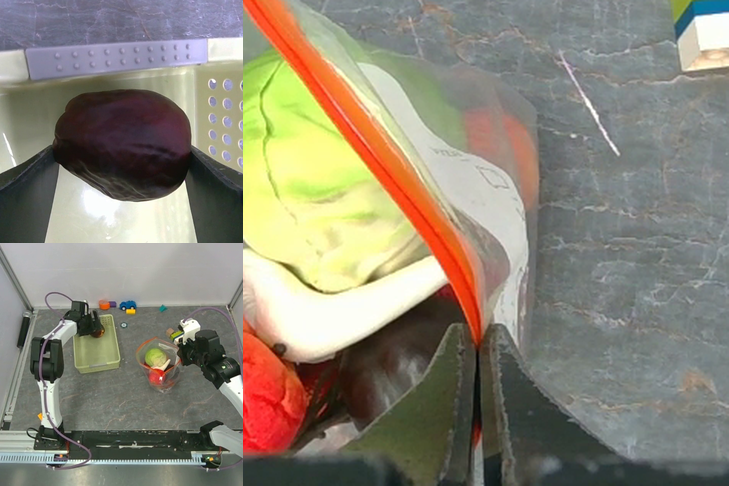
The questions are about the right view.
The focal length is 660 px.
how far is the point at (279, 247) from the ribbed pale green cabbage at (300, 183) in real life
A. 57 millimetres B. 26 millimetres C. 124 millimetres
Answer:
B.
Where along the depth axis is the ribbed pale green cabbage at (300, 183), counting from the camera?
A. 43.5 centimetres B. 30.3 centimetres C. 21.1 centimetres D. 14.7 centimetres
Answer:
C.
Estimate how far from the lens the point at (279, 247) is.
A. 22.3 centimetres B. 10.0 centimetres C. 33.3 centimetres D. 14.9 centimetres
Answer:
A.
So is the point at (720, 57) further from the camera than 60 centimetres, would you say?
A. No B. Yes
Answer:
A.
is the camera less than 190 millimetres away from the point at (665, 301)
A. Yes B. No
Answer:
B.
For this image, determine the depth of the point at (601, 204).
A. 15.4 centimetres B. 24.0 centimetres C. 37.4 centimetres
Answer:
C.
